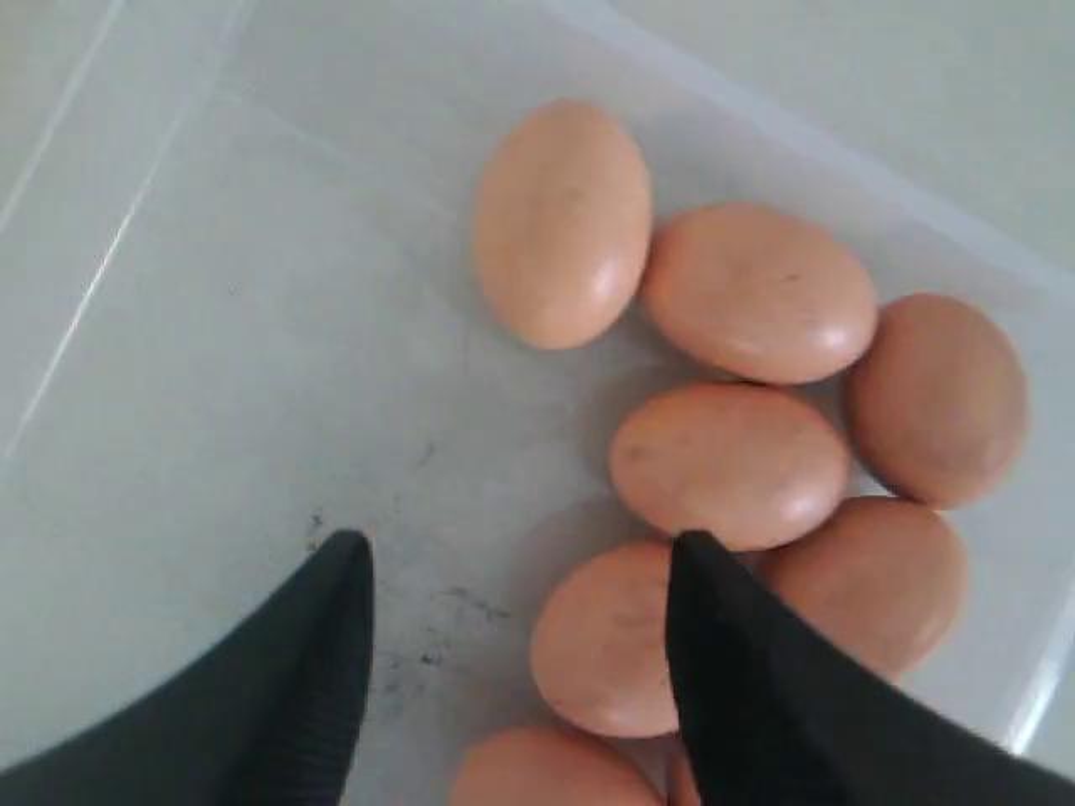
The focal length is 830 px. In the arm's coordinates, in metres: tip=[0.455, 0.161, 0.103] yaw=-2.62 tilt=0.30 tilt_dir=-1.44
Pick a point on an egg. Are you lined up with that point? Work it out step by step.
Egg: pixel (612, 647)
Going straight down, the gripper lands at: (481, 456)
Error right in the image ~ 0.028 m
Error up in the image ~ -0.037 m
Image right, in the arm's axes = (cos(yaw), sin(yaw)) = (cos(-2.62), sin(-2.62)) = (-0.867, -0.498)
Image up, in the arm's axes = (-sin(yaw), cos(yaw)) = (0.498, -0.867)
Move = error right * image right + error up * image up = 0.028 * (-0.867, -0.498) + (-0.037) * (0.498, -0.867) = (-0.043, 0.018) m
New position = tip + move = (0.455, 0.161) + (-0.043, 0.018) = (0.412, 0.179) m
Distance to move = sqrt((-0.043)**2 + 0.018**2) = 0.047 m
Lined up (within 0.02 m)? 0.047 >= 0.02, so no
